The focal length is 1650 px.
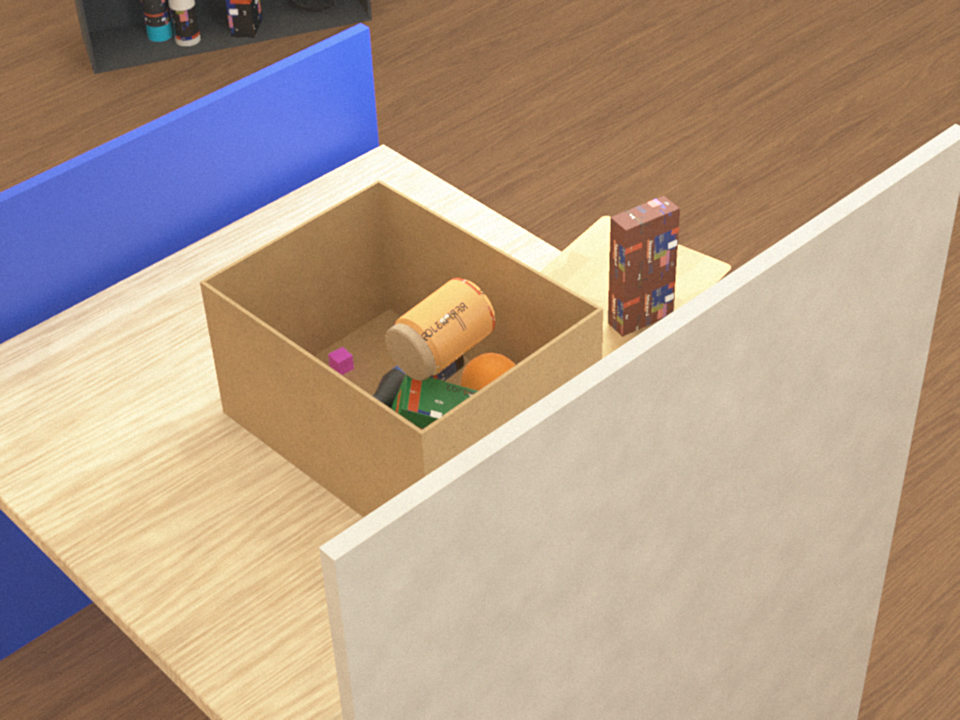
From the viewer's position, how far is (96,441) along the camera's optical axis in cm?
214.7

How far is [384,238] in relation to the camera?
2248 mm

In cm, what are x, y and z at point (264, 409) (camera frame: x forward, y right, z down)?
(208.3, -27.2, 6.3)

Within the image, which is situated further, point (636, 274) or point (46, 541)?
point (636, 274)

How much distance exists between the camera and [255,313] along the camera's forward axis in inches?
83.92

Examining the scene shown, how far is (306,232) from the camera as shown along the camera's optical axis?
213.1 cm

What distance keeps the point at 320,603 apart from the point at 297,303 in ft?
1.46

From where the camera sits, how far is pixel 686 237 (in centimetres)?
343.8

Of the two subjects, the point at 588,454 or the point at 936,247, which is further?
the point at 936,247

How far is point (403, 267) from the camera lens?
2249 millimetres

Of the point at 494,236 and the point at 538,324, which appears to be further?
the point at 494,236

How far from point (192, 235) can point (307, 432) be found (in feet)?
1.93

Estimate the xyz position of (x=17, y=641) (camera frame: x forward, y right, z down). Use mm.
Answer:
(2650, -743, 452)

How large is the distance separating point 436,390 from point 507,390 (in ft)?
0.41

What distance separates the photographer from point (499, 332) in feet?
7.07

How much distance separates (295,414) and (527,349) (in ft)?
1.04

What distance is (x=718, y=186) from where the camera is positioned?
3.57 meters
